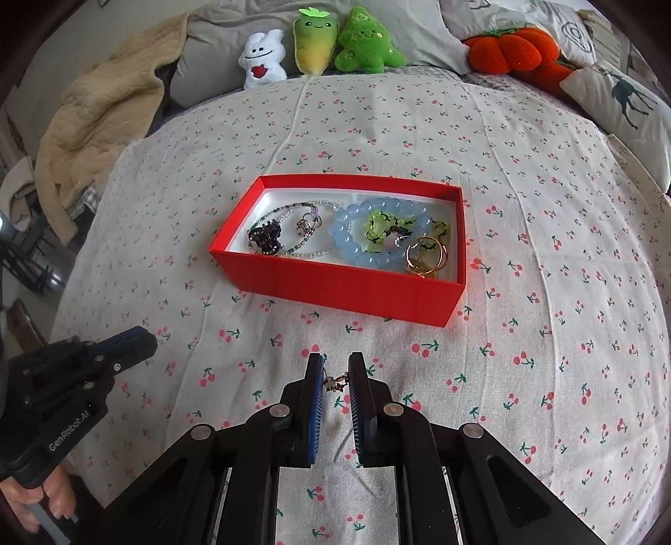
Determine whether the point at (379, 77) is positioned farther from the camera than the point at (331, 414).
[1] No [2] Yes

2

Using depth, how far is the point at (284, 381) from the point at (365, 134)?
[1] 0.146 metres [2] 0.306 metres

2

Please verify whether the lens is less than 0.35 metres from the point at (284, 381).
[1] Yes [2] No

1

